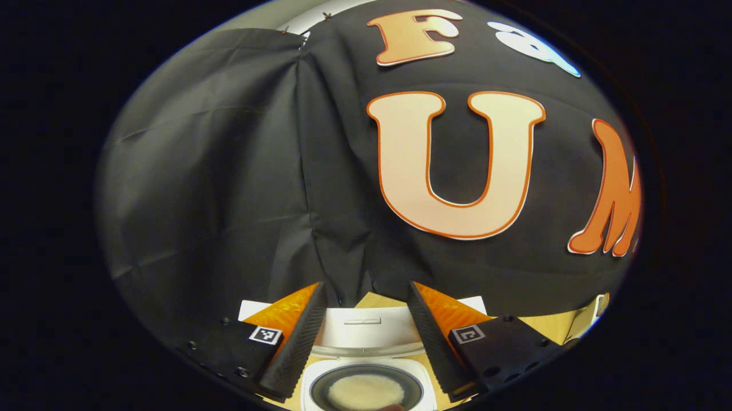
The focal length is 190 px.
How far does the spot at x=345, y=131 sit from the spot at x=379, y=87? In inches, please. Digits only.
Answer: 7
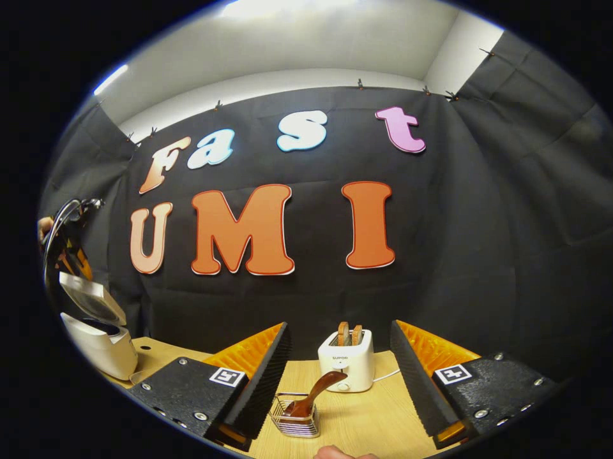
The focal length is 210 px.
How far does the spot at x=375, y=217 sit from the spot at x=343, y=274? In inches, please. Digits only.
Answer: 9
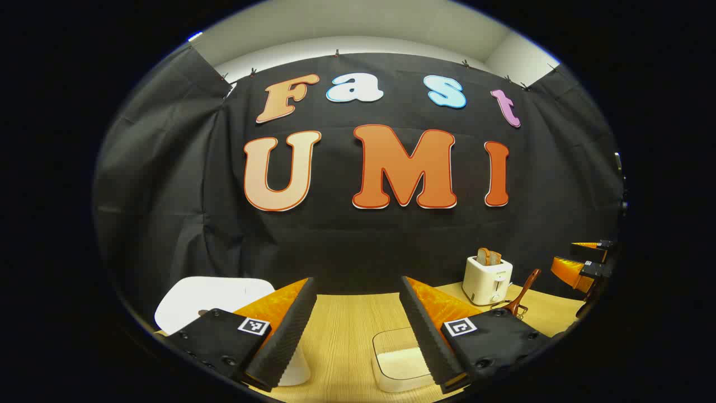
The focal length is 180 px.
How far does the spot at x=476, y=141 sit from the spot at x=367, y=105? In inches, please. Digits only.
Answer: 18
